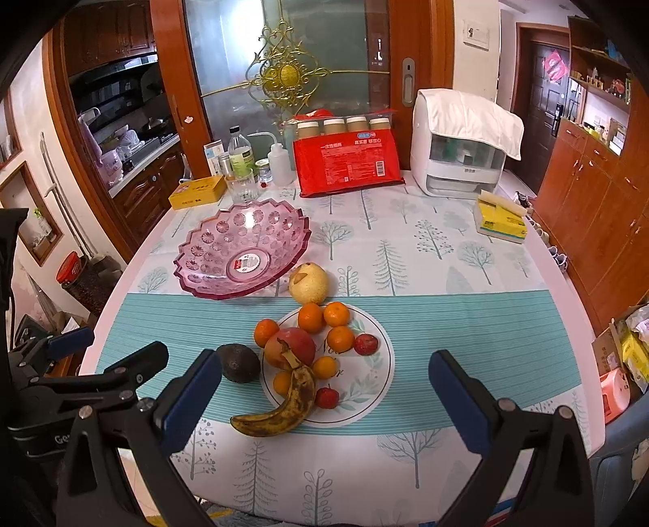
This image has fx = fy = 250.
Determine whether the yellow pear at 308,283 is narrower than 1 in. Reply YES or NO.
NO.
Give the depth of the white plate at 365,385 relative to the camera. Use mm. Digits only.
327
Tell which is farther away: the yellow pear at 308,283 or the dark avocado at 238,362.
yellow pear
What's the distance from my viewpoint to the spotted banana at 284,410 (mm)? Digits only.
280
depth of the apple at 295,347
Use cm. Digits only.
31.0
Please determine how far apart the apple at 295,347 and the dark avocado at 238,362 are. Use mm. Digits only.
84
